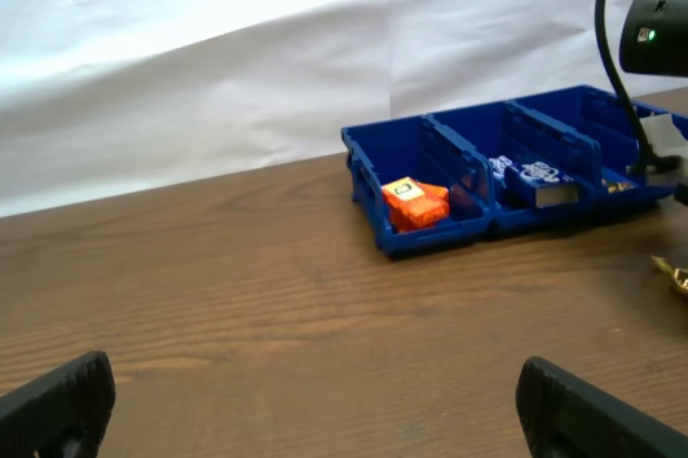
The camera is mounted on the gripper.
What's the horizontal offset of the blue-wrapped candies at 537,174 from the tool tip in this view? Give it in meters. Roughly is fine.
Answer: 0.19 right
How big is the gap between the gripper tips and the gold candy? Give it in meters. Roughly is fine.
Answer: 0.36
Tell me the sideways distance I'd have to cover to line up with the tray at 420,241. Give it in meters. Roughly is fine.
Answer: 0.09 right
